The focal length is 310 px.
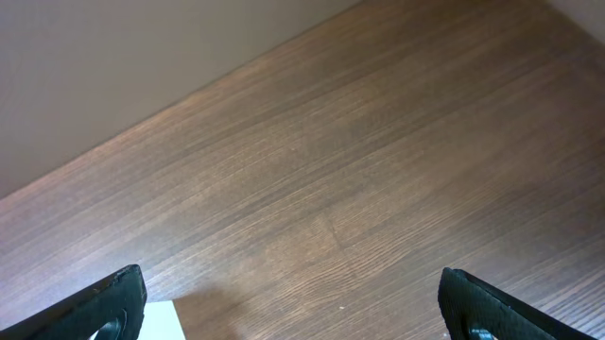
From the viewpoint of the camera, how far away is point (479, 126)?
435mm

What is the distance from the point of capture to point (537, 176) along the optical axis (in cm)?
40.1

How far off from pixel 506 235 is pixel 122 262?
512 mm

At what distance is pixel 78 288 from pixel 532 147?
0.66 metres

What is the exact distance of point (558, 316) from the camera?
0.34 meters

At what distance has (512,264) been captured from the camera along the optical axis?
0.37 metres

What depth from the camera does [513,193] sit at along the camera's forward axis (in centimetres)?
39.7

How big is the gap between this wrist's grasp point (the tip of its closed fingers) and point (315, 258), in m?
0.32

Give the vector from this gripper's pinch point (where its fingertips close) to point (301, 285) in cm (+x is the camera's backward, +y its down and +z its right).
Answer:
(-29.4, 11.4, 0.2)

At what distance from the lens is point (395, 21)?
0.52 m

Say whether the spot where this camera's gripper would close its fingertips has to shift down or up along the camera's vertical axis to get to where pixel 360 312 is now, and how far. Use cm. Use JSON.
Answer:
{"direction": "down", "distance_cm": 13.9}

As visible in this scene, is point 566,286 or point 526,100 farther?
point 526,100

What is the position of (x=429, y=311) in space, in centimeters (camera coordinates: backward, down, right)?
(-36.1, 16.9, 15.4)

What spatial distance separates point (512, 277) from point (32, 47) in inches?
24.30

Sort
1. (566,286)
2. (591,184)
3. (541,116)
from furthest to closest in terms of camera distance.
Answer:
(541,116) → (591,184) → (566,286)

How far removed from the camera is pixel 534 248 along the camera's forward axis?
0.37m

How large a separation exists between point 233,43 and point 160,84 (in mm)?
130

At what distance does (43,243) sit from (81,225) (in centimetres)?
6.2

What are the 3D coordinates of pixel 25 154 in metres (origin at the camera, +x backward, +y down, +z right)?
(-0.447, -0.021, -0.403)

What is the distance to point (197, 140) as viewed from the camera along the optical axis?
484mm

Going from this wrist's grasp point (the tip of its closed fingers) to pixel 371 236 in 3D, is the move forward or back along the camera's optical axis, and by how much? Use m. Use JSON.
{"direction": "forward", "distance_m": 0.305}

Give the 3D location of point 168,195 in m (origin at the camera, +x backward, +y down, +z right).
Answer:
(-0.457, 0.039, -0.196)

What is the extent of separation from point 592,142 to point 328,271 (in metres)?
0.39

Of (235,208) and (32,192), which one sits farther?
(32,192)

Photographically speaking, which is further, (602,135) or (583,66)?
(583,66)

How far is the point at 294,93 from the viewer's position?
493 mm

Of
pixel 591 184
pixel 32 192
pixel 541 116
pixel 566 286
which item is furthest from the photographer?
pixel 32 192
